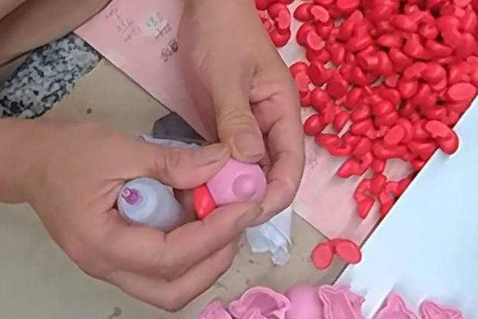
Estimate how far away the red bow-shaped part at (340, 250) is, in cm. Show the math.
Endpoints: (310, 257), (360, 248)
Actual span: about 3.3 cm
Span in the image = sqrt((360 - 310)^2 + (257 - 248)^2) = 51 px
Focal length: about 490 px
Depth = focal length * actual span / span in the image = 490 * 3.3 / 51 = 31.7 cm
